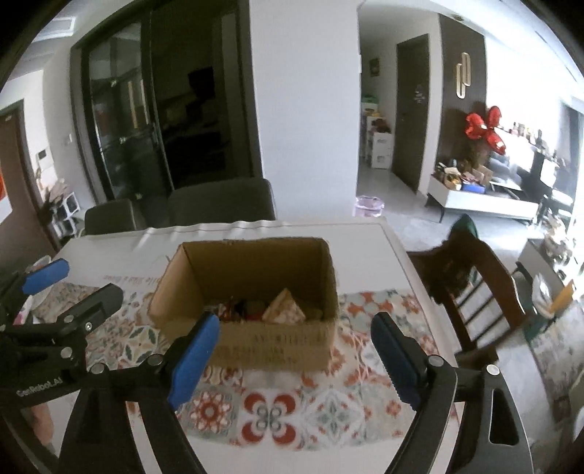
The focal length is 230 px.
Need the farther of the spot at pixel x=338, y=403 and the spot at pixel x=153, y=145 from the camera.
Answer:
the spot at pixel x=153, y=145
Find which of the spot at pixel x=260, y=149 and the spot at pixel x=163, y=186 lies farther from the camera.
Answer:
the spot at pixel x=163, y=186
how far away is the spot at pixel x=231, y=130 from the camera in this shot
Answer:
1.30 m
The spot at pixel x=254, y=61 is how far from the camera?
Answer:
0.87 m
